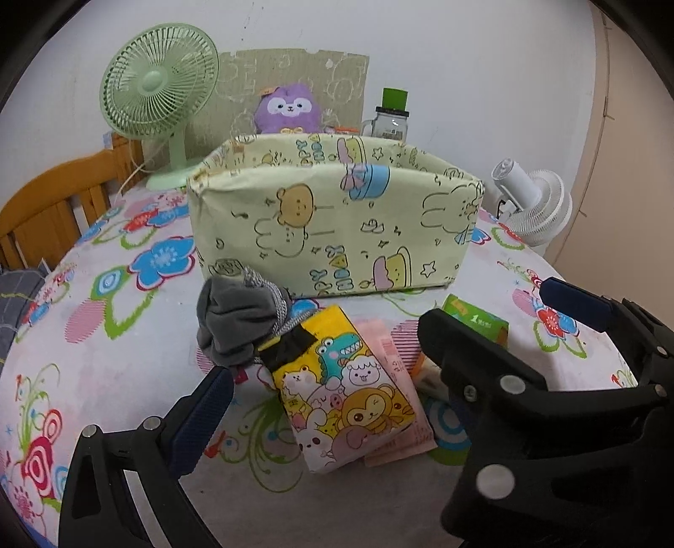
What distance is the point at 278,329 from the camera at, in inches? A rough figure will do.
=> Somewhere near 5in.
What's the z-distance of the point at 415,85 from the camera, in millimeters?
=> 493mm or so.
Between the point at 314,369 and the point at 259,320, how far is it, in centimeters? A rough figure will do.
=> Best guess: 4cm.
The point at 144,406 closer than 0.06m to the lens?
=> No
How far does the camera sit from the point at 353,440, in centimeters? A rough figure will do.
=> Maybe 9cm.
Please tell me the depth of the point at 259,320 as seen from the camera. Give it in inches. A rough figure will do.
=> About 5in from the camera.
